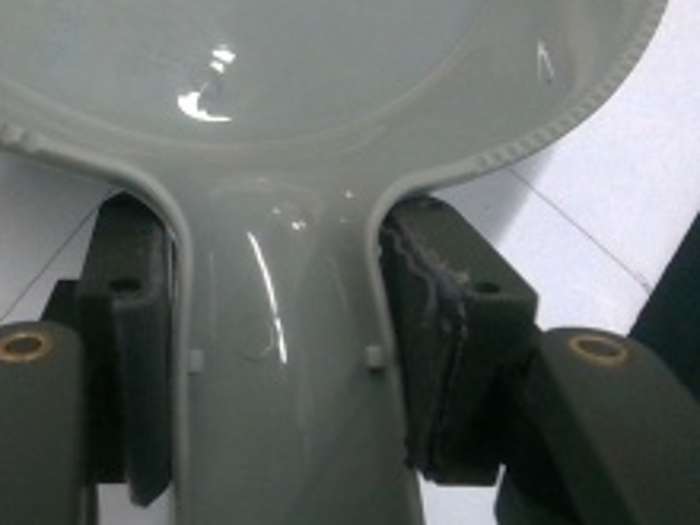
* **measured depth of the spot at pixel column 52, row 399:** 6.4 centimeters
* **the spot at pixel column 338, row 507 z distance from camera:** 8.3 centimeters
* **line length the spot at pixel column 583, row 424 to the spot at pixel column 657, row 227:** 11.3 centimeters
